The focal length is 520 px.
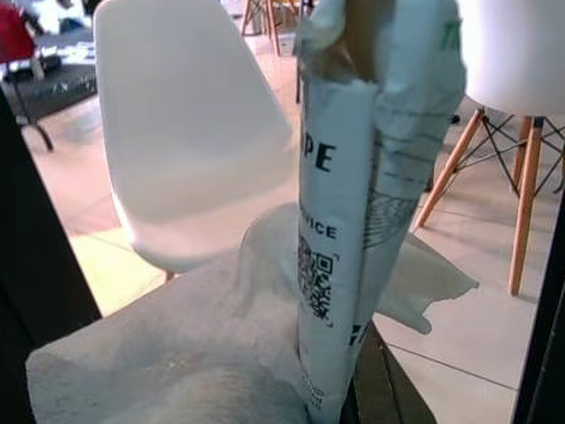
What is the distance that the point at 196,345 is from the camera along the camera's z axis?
0.352 feet

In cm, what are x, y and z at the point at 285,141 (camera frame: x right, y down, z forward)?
(0.5, -14.5, 109.5)

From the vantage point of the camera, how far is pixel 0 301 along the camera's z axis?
82.9 centimetres

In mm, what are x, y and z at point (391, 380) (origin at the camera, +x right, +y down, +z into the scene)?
(16, 25, 77)

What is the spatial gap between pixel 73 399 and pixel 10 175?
0.821 meters

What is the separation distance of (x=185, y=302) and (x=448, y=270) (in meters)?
0.066

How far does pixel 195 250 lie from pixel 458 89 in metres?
0.793

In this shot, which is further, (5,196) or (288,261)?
(5,196)

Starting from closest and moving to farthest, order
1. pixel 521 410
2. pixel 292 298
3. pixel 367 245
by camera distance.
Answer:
pixel 367 245
pixel 292 298
pixel 521 410

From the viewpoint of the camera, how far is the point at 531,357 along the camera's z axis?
1.018 feet

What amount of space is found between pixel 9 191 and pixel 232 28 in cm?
55.2

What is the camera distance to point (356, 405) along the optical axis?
2.78 inches

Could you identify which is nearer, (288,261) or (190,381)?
(190,381)

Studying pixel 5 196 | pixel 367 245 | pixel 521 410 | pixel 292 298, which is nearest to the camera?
pixel 367 245

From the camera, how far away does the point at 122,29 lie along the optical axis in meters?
1.021

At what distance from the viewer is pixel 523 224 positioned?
117.6 cm

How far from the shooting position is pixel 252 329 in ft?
0.330

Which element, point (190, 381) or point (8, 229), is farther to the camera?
point (8, 229)

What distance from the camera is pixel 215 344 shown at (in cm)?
10.3

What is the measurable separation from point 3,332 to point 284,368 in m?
0.916

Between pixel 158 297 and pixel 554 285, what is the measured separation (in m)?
0.219

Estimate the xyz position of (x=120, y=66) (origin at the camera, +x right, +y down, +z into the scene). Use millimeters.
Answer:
(-321, -286, 1021)

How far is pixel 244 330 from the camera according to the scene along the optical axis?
102 millimetres
